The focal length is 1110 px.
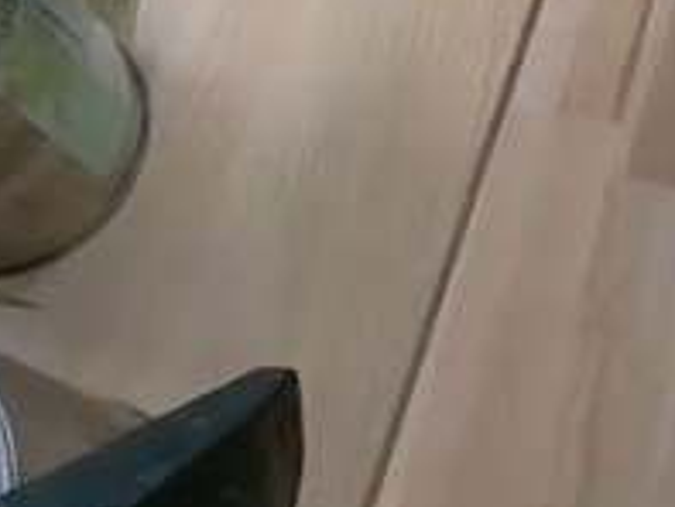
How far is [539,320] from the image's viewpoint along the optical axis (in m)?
0.42

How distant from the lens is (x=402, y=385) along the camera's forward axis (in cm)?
26.9

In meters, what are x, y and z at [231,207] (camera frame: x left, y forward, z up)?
(0.025, 0.296, 0.012)

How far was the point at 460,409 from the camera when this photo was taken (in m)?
0.41

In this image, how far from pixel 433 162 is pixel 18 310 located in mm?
110

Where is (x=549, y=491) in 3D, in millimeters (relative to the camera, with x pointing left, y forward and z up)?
(-77, 396, -86)

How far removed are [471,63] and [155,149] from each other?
8.5 cm

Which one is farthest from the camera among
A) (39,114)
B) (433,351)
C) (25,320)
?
(433,351)

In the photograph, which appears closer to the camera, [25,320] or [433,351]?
[25,320]

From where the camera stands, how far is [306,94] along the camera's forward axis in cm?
30.2

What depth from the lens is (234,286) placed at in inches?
11.39

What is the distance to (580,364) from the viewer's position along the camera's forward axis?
0.41 m

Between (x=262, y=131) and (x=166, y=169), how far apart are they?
2.7 cm

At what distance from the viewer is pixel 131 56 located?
12.53 inches

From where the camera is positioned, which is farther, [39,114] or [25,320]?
[25,320]

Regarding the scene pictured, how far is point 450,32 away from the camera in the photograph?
0.974ft

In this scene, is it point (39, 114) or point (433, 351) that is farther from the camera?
point (433, 351)

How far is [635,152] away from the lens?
1.407 feet

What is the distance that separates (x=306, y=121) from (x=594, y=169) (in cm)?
17.1

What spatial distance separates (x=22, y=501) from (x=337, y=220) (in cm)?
20.7

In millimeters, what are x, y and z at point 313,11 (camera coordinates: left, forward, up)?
(5, 309, 65)

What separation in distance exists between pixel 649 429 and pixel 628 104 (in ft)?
0.43

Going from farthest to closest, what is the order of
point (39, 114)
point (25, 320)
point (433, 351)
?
point (433, 351)
point (25, 320)
point (39, 114)
